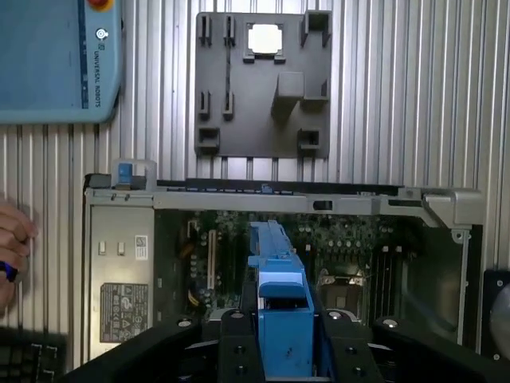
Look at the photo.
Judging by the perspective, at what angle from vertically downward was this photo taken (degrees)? around 2 deg
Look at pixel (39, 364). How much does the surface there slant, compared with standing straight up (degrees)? around 83 deg
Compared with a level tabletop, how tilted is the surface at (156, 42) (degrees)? around 0 deg
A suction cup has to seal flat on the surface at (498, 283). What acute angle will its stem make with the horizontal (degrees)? around 87 deg
